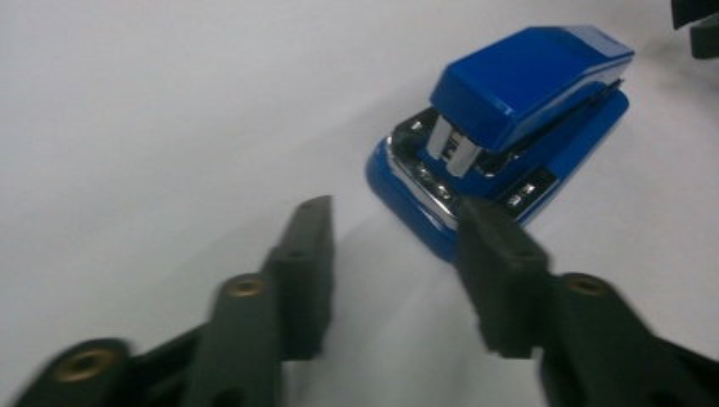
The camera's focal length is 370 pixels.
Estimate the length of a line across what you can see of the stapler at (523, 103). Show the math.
True size ≈ 10.1 cm
Edges: (413, 229), (592, 27)
Size in pixels = sqrt((592 - 413)^2 + (229 - 27)^2) = 270 px
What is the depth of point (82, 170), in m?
0.13
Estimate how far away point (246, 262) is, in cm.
11.8
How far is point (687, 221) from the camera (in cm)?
15.5
